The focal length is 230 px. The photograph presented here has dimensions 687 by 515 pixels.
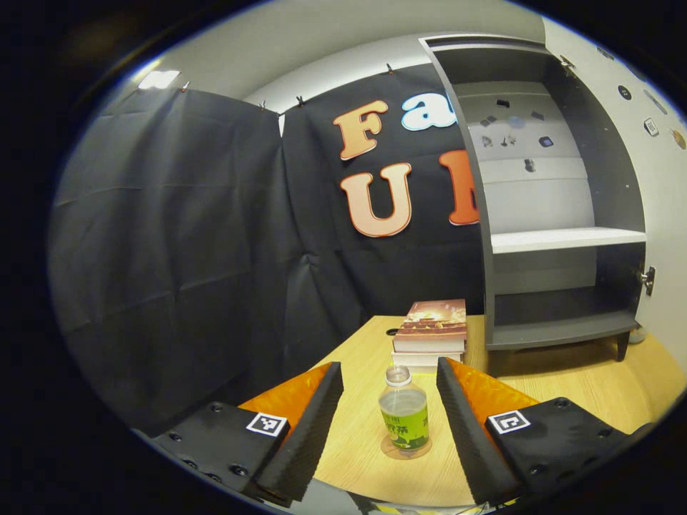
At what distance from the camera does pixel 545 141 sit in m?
0.370

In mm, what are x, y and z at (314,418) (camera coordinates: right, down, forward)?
(-17, 80, 77)

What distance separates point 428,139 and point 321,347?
1.076 meters

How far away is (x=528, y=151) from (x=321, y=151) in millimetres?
833

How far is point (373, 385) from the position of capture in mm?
471

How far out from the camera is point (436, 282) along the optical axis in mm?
794

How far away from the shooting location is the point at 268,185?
93.0 cm

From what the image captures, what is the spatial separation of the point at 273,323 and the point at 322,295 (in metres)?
0.262

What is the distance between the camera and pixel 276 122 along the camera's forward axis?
98.6cm

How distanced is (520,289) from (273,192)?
1016 millimetres

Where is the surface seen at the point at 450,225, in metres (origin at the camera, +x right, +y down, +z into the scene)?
(0.359, -0.126, 0.709)

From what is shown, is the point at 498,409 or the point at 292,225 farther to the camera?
the point at 292,225

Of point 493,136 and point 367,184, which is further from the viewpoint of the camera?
point 367,184

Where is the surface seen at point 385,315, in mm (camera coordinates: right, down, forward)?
(178, 289, 966)

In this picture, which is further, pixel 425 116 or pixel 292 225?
pixel 292 225

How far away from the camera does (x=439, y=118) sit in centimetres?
64.5

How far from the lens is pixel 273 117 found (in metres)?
0.965

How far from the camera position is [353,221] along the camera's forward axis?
921 millimetres

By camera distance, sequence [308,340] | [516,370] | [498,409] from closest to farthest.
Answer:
[498,409]
[516,370]
[308,340]

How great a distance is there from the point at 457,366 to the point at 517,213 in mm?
572

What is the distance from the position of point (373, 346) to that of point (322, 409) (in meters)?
0.638

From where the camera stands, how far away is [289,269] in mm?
960

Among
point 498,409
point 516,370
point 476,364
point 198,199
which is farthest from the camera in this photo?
point 198,199
